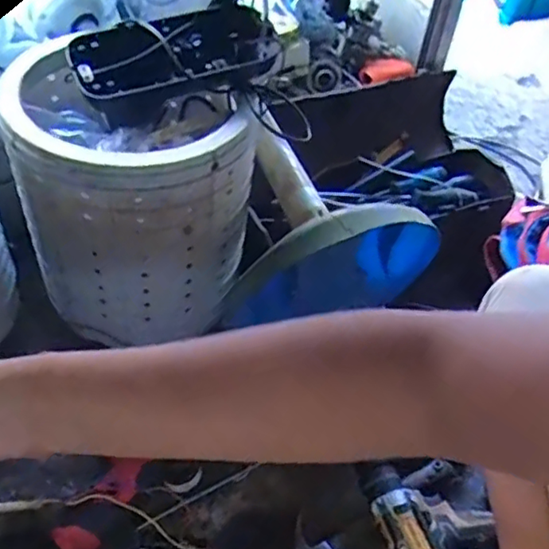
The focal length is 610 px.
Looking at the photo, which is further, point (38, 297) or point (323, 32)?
point (323, 32)

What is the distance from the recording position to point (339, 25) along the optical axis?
1056mm

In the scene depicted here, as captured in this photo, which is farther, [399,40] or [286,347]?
[399,40]

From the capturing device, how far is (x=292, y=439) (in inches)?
12.95

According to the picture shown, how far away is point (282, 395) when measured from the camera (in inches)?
12.53

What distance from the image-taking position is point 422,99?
1.04 m

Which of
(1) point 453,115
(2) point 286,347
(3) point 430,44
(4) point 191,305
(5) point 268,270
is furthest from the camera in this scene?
(1) point 453,115

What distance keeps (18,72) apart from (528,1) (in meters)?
1.60

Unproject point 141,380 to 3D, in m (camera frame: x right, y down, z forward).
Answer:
(-0.068, 0.054, 0.309)

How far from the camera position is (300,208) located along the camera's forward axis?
749mm

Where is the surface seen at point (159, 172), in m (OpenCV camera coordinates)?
(-0.115, -0.103, 0.609)

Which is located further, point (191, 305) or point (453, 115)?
point (453, 115)

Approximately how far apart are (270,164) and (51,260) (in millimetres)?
292

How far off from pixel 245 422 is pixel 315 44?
93.0 centimetres

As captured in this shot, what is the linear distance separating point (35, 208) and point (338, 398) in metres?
0.48

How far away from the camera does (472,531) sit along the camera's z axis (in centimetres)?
67.5

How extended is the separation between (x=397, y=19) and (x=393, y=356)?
2.978ft

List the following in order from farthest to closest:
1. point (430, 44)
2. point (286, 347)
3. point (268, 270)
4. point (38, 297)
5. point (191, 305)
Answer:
point (430, 44)
point (38, 297)
point (191, 305)
point (268, 270)
point (286, 347)

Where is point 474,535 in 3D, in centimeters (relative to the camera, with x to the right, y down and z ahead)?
(22.3, 29.1, 67.3)

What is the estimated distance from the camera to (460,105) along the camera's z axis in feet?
4.60

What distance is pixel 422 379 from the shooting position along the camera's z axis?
1.027 feet

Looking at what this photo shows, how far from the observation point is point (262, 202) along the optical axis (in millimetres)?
916

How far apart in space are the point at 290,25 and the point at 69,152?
1.910 ft
